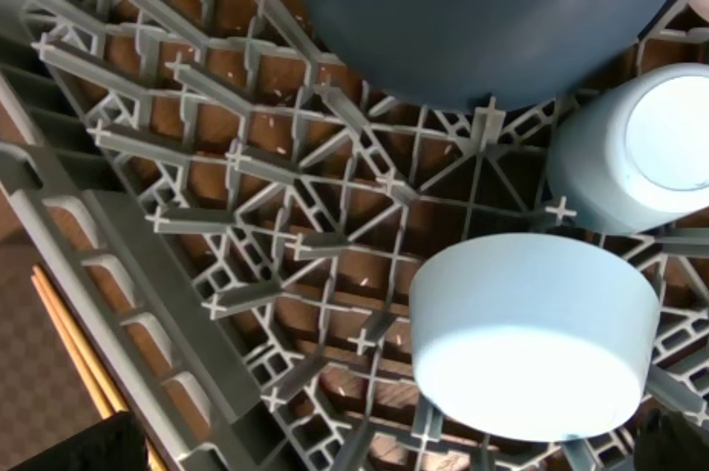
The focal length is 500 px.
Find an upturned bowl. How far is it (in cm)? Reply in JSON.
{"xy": [535, 331], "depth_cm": 18.9}
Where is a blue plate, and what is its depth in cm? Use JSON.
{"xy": [484, 37], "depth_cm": 20.0}
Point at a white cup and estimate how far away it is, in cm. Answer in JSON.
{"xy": [662, 146], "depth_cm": 18.9}
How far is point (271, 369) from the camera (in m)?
0.322
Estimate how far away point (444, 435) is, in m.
0.318
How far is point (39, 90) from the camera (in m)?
0.314
